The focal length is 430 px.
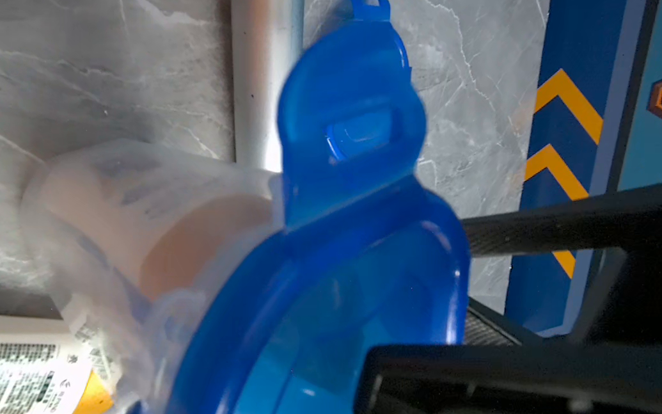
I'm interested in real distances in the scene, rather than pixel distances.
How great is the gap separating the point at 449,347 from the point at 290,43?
159 mm

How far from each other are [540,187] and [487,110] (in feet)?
0.737

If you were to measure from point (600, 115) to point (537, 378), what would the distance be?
563mm

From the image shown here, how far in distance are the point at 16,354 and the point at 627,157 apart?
60.6cm

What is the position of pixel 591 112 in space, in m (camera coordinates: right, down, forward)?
(0.292, -0.101, 0.554)

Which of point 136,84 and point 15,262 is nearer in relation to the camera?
point 15,262

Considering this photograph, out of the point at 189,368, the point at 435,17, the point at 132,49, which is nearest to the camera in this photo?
the point at 189,368

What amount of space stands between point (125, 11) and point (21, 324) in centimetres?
12.5

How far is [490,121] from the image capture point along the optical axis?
445 mm

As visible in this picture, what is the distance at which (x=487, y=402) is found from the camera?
7.4 cm

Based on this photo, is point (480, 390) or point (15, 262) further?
point (15, 262)

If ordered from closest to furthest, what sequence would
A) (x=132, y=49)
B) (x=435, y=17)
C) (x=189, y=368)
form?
(x=189, y=368)
(x=132, y=49)
(x=435, y=17)

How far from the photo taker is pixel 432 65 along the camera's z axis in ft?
1.153

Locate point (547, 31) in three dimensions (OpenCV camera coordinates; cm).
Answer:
(24.5, -19.0, 55.6)

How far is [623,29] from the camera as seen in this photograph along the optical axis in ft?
1.686

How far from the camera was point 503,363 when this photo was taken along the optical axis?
0.071m

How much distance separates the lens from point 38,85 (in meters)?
0.151

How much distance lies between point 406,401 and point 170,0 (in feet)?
0.589

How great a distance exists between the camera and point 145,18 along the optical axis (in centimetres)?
17.8

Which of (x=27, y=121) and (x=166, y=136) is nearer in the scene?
(x=27, y=121)

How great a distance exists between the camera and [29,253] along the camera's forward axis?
0.519 ft

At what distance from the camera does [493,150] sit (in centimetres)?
46.6

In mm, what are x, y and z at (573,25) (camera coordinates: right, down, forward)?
(264, -189, 539)
